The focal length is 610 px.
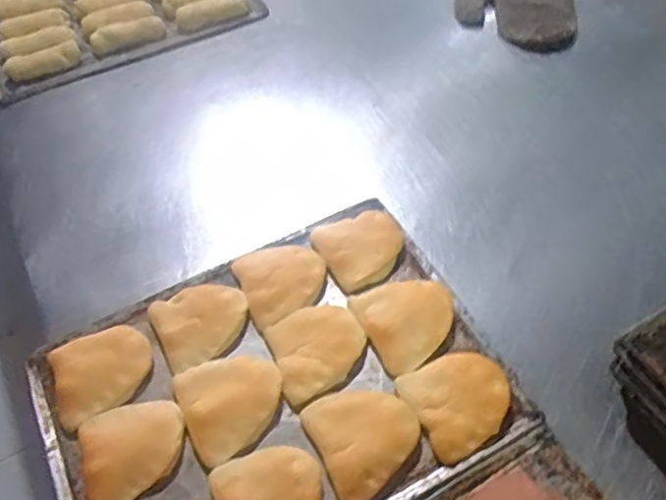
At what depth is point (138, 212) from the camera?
78.9 centimetres

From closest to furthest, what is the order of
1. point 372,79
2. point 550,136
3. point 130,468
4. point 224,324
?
point 130,468 → point 224,324 → point 550,136 → point 372,79

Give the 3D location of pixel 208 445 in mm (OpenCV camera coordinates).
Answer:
(-123, 193, 608)

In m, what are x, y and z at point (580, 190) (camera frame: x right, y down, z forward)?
(0.305, -0.074, 0.762)

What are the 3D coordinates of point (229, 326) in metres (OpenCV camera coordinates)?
(-0.113, 0.083, 0.666)

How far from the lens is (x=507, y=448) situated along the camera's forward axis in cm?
60.5

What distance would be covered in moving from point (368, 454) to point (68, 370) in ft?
1.07

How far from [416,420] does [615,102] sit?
21.19 inches

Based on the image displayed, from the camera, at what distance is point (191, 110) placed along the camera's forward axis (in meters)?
0.91

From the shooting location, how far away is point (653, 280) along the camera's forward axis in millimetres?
676

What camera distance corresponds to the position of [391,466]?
58.2cm

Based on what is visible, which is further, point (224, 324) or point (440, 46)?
point (440, 46)

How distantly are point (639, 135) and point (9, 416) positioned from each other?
1.53 meters

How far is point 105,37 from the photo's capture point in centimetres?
98.3

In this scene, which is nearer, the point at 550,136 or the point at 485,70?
the point at 550,136

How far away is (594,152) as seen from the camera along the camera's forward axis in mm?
795

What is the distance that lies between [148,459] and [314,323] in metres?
0.21

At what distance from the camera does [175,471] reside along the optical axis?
0.59 m

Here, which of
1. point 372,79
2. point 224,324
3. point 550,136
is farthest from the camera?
point 372,79

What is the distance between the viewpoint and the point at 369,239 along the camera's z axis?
0.72 meters

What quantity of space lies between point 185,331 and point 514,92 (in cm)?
57.7

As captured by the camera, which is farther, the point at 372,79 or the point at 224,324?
the point at 372,79

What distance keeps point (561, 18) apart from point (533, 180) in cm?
33.1
